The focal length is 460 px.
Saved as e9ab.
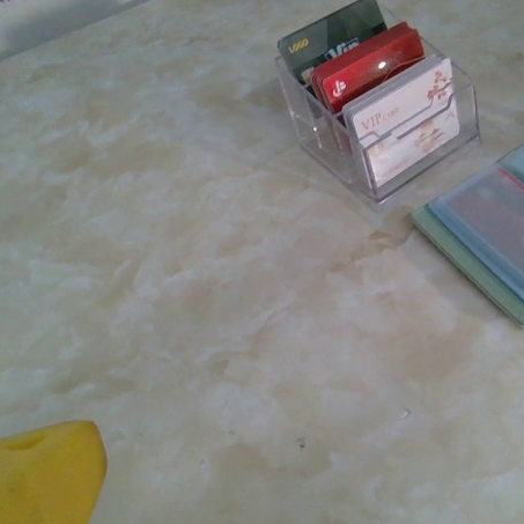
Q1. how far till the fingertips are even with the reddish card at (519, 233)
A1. 20.0 cm.

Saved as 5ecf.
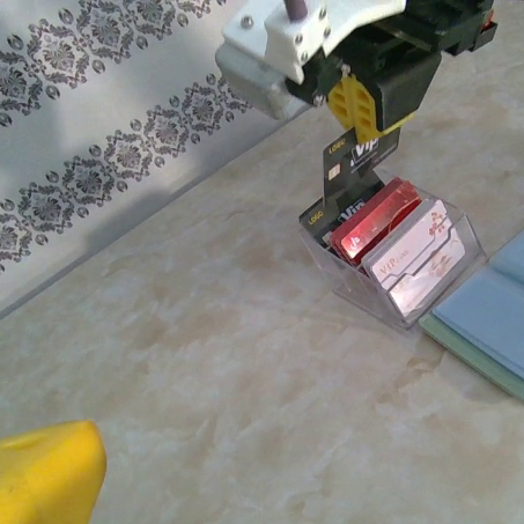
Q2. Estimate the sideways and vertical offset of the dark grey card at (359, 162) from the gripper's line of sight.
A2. Go 2.3 cm right and 0.1 cm up.

